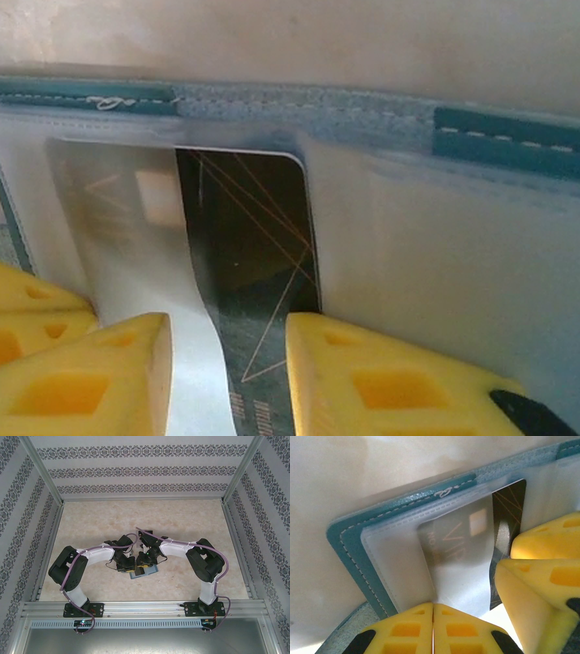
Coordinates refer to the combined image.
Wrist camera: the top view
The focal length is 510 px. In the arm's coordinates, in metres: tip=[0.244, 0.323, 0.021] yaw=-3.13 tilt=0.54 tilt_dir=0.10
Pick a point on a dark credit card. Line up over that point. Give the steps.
Dark credit card: at (248, 215)
Going straight down, the gripper lands at: (246, 315)
Offset right in the picture ≈ -0.001 m
Offset up in the picture ≈ 0.023 m
Picture right, in the arm's axes = (cos(yaw), sin(yaw)) = (cos(-3.13), sin(-3.13)) = (-1.000, -0.012)
Picture up, in the arm's axes = (-sin(yaw), cos(yaw)) = (0.012, -1.000)
Move = offset right × picture right + offset up × picture up = -0.001 × (-1.000, -0.012) + 0.023 × (0.012, -1.000) = (0.001, -0.023) m
Goal = tip + move = (0.244, 0.323) + (0.001, -0.023) = (0.245, 0.300) m
Distance to move = √(0.001² + (-0.023)²) = 0.023 m
Already lined up (within 0.02 m)? 0.023 ≥ 0.02, so no
